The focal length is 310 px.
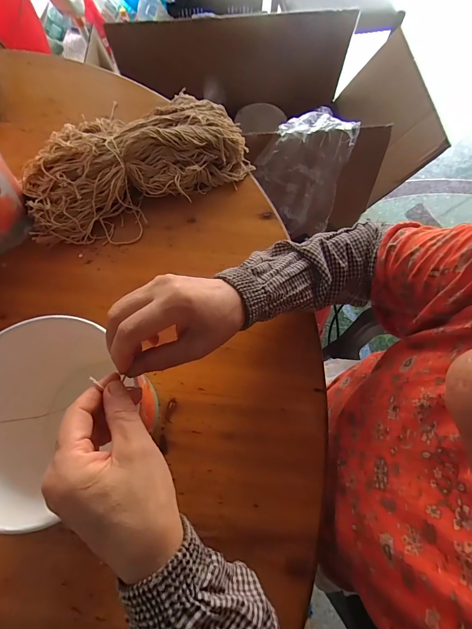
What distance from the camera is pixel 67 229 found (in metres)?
0.450

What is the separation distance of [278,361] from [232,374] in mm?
62

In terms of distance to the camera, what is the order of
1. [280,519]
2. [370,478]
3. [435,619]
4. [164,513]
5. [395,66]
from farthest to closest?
[395,66]
[280,519]
[370,478]
[435,619]
[164,513]

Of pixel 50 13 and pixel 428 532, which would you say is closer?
pixel 428 532

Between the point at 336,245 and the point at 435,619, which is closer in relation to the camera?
the point at 435,619

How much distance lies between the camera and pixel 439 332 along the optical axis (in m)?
0.276

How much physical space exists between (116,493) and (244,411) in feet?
0.717

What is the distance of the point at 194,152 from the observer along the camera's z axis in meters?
0.470

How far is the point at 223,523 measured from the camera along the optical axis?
1.129 feet

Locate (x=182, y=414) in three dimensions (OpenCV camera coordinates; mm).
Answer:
(-65, 122, 383)

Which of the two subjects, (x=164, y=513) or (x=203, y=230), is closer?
(x=164, y=513)

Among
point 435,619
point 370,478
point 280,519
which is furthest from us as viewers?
point 280,519

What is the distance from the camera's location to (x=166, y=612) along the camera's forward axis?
169mm

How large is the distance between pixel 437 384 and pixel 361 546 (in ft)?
0.557

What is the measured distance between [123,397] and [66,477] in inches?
2.35

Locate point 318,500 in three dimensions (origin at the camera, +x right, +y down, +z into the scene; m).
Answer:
(0.093, 0.210, 0.352)

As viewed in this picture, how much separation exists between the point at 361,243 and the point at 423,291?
0.302 ft

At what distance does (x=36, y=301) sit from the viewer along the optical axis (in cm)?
43.6

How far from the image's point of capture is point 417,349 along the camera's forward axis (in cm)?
31.2

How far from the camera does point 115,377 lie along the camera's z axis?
233 millimetres

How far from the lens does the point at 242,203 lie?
486 millimetres

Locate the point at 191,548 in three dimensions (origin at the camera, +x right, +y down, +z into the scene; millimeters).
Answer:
(-26, 139, 187)

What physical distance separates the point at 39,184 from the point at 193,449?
1.421 feet
